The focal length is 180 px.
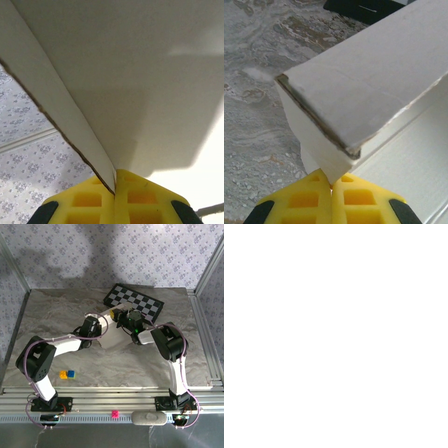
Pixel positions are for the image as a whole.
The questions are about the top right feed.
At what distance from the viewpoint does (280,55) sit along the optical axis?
205mm

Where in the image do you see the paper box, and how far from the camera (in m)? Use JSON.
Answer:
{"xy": [372, 70], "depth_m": 0.066}

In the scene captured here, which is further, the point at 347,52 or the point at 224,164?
the point at 224,164

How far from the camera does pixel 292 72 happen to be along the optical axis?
0.065 m

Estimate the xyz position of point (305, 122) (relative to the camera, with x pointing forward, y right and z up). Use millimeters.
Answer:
(63, -11, -4)

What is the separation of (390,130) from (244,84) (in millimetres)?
154

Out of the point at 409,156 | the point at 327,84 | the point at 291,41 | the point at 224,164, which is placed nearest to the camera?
the point at 327,84

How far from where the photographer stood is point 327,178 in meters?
0.079

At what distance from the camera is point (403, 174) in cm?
16.7

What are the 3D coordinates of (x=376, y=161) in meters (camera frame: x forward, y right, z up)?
(0.167, 0.037, -0.045)

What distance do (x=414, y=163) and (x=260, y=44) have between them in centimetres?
20.7

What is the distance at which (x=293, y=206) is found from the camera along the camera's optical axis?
66mm

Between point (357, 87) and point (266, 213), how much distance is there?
49 millimetres

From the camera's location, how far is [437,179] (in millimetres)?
170

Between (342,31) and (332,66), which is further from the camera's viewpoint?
(342,31)

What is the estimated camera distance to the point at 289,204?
6.2 centimetres

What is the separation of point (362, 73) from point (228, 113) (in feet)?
0.506

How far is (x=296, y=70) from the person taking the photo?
2.58 inches
